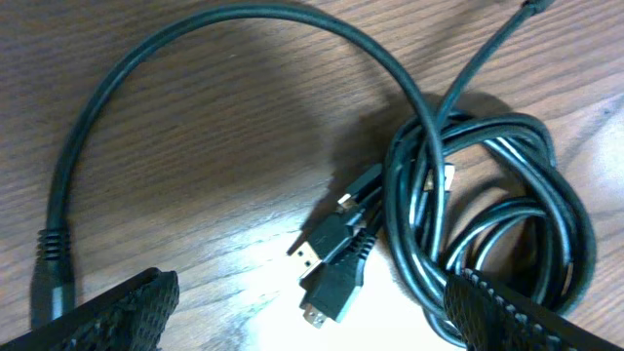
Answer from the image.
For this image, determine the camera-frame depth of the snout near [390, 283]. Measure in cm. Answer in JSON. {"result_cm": null}
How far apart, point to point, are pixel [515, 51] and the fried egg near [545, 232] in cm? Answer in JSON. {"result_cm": null}
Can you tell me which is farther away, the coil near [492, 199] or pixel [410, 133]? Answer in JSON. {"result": "coil near [492, 199]"}
